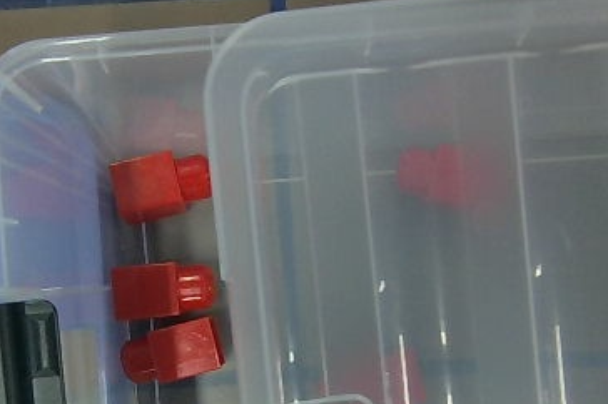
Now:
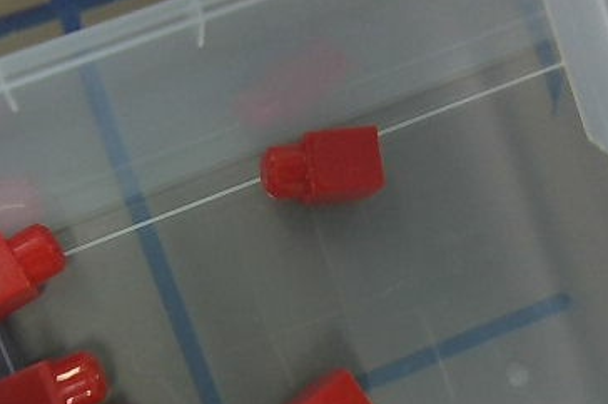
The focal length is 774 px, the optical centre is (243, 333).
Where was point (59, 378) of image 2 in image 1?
[181, 278]
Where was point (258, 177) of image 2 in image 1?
[395, 169]
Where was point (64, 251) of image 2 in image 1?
[215, 182]
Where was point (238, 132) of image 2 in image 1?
[381, 127]
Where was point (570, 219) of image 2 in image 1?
out of view
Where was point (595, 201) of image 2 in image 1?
out of view
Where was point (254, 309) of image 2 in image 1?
[350, 275]
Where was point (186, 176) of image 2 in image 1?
[330, 150]
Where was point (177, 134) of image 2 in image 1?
[331, 115]
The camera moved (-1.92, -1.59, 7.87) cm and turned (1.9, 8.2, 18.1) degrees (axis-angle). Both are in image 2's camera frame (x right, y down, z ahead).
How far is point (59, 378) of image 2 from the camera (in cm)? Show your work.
In image 1: (181, 278)
Lens distortion: small
Without the rotation = (181, 278) rotated by (-1.9, -8.2, -18.1) degrees = (59, 342)
Shift in y = 342 - 378 = -36 px
Pixels from centre = 342 - 333 = 9 px
Depth = (focal length * move down - pixels from centre * move ahead) / shift = (774 * (-1.59) - 9 * 7.87) / (-36) = (-1230.66 - 70.83) / (-36) = -1301.49 / (-36) = 36.2 cm
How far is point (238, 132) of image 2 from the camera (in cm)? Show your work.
In image 1: (381, 127)
Lens distortion: small
Without the rotation = (381, 127) rotated by (-1.9, -8.2, -18.1) degrees = (205, 141)
Shift in x = 205 - 238 = -33 px
Pixels from centre = 205 - 243 = -38 px
Depth = (focal length * move right - pixels from centre * move ahead) / shift = (774 * (-1.92) - (-38) * 7.87) / (-33) = (-1486.08 - (-299.06)) / (-33) = -1187.02 / (-33) = 36.0 cm
